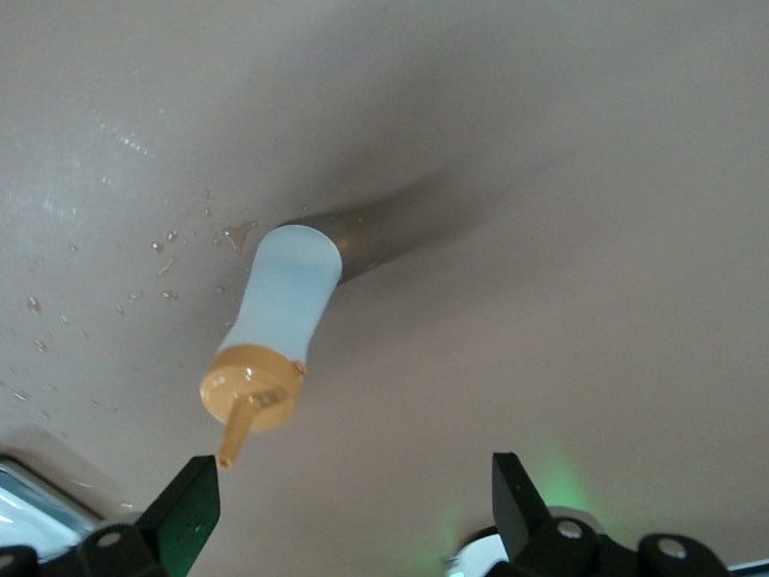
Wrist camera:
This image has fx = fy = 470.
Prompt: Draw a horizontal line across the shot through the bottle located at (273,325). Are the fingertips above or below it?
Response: below

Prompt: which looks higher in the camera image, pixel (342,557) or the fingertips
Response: the fingertips

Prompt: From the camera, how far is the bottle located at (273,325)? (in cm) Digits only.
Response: 28.0

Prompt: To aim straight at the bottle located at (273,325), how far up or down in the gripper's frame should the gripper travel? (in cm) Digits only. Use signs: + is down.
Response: -2.5

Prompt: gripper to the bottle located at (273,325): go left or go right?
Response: left

